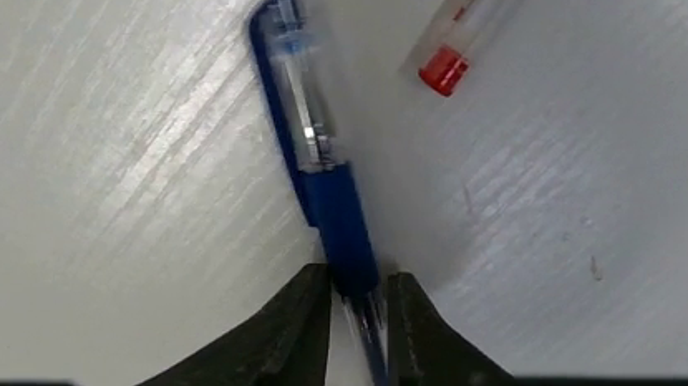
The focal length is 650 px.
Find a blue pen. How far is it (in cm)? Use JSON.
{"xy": [284, 45], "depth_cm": 12.9}
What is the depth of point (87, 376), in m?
0.163
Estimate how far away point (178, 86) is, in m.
0.133
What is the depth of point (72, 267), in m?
0.150
